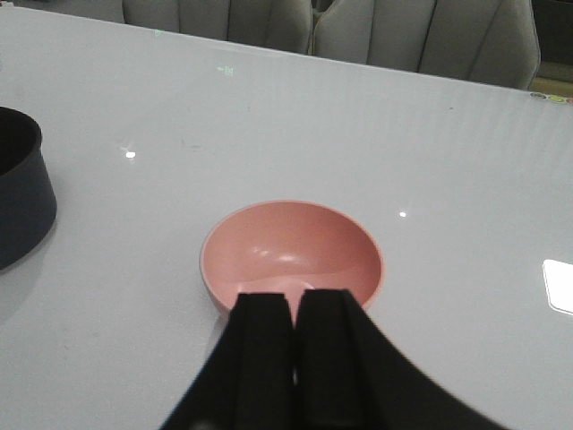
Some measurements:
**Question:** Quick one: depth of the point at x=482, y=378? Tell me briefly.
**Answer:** Its depth is about 12.9 inches.

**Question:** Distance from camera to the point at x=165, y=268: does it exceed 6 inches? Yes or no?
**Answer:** Yes.

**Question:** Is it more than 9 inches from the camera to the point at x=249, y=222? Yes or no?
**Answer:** Yes.

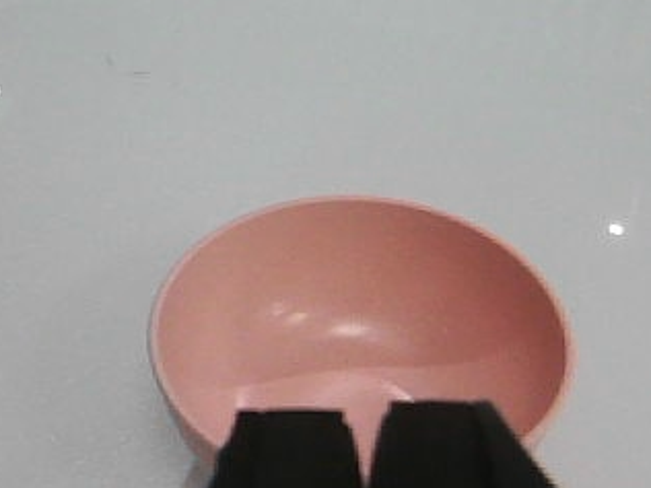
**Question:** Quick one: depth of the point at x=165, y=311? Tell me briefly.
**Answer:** Its depth is about 13.3 inches.

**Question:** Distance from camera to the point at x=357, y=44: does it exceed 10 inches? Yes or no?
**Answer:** Yes.

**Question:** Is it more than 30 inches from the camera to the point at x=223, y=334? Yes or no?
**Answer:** No.

